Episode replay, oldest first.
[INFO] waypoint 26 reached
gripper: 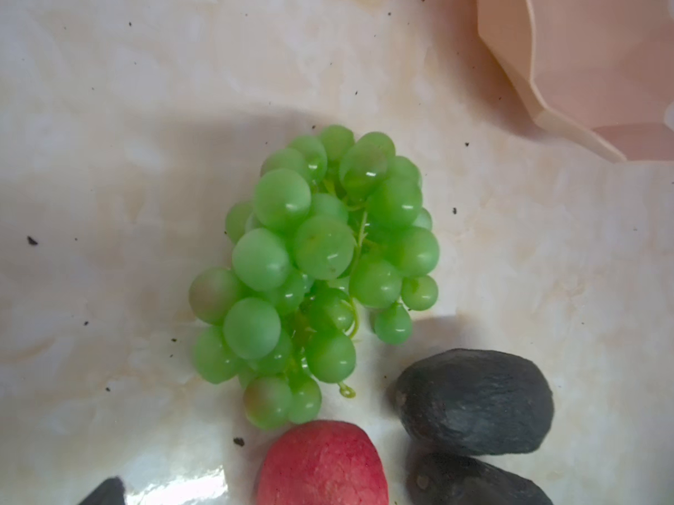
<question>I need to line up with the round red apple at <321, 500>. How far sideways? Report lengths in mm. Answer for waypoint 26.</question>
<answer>right: 12 millimeters</answer>
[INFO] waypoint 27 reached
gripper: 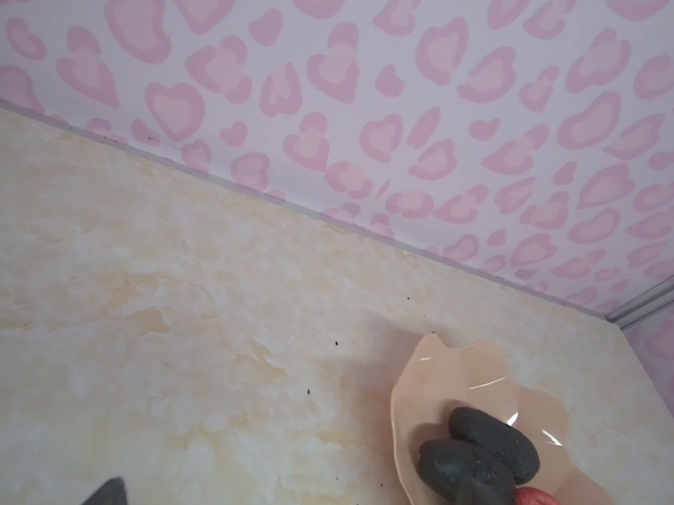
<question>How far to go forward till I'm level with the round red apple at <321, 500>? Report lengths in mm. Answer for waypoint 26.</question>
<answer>around 27 millimeters</answer>
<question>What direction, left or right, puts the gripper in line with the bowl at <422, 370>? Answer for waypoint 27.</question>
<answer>right</answer>
